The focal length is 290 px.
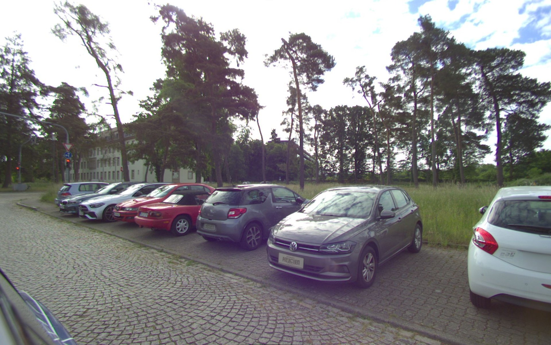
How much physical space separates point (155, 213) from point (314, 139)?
5092 centimetres

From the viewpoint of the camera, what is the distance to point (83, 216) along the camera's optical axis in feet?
35.7

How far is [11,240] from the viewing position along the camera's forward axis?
7308 millimetres

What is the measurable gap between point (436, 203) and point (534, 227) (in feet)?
25.2

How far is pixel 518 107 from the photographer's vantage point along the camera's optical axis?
1530 inches

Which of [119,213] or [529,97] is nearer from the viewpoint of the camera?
[119,213]

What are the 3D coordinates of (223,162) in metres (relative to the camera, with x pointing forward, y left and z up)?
(22.41, 3.76, 0.67)

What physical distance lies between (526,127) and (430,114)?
13517 millimetres

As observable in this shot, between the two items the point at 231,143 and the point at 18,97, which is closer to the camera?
the point at 231,143

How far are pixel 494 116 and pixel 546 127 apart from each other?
20.2ft

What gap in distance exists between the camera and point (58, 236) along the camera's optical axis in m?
8.01

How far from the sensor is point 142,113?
4125 centimetres

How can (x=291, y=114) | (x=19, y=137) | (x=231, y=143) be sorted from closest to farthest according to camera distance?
(x=231, y=143) → (x=19, y=137) → (x=291, y=114)

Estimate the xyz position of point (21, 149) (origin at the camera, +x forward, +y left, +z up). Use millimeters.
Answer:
(41232, 36022, 3129)

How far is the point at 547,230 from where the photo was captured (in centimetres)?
295

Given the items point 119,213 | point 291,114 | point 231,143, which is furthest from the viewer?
point 291,114

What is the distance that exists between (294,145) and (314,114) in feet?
28.3

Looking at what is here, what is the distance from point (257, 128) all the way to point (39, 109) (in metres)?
34.1

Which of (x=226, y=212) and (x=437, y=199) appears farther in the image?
(x=437, y=199)

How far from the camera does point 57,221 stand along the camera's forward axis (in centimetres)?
1184

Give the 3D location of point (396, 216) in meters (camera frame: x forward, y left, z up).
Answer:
(4.64, -2.03, -0.70)

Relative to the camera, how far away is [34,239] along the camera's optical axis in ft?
24.8

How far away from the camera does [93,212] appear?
1052 centimetres
